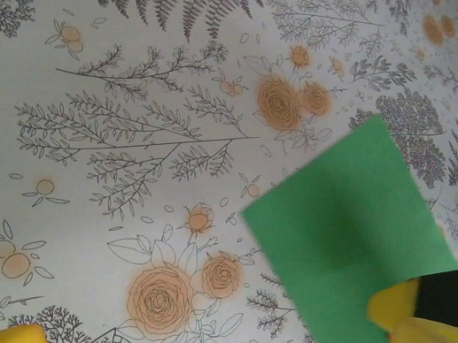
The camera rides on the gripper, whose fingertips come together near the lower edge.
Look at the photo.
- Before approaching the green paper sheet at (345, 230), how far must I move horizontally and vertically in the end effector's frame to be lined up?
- Right 0.106 meters, then down 0.063 meters.
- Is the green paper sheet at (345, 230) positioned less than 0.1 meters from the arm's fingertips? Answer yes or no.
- No.
